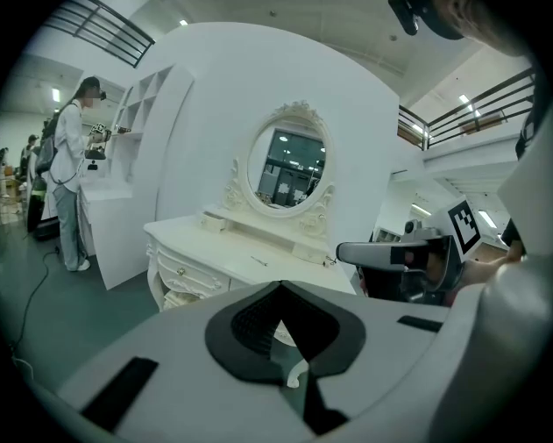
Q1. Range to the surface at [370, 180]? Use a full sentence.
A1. Looking through the camera, the surface at [370, 180] is about 674 mm away.

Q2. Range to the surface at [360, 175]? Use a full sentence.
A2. Looking through the camera, the surface at [360, 175] is about 674 mm away.

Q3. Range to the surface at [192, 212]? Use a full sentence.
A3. Looking through the camera, the surface at [192, 212] is about 904 mm away.

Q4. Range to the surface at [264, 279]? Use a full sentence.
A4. Looking through the camera, the surface at [264, 279] is about 430 mm away.

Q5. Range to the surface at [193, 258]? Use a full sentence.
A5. Looking through the camera, the surface at [193, 258] is about 426 mm away.

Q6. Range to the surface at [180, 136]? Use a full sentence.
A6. Looking through the camera, the surface at [180, 136] is about 829 mm away.

